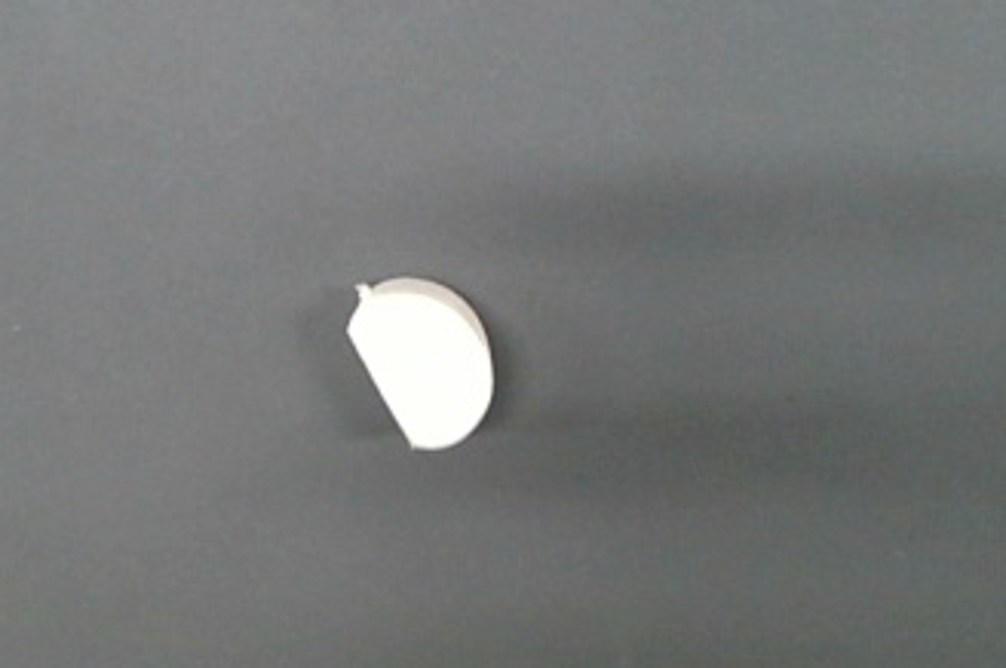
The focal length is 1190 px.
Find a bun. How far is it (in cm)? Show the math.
Position in the image: (421, 363)
Edges: (384, 279), (473, 433)
Apparent span = √((473 − 384)² + (433 − 279)²) = 178 px
True span ≈ 6.8 cm
Depth = focal length × true span / apparent span = 1190 × 6.8 / 178 = 45.5 cm
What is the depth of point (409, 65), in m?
0.43
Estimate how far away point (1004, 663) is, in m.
0.49
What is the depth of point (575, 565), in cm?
49.0
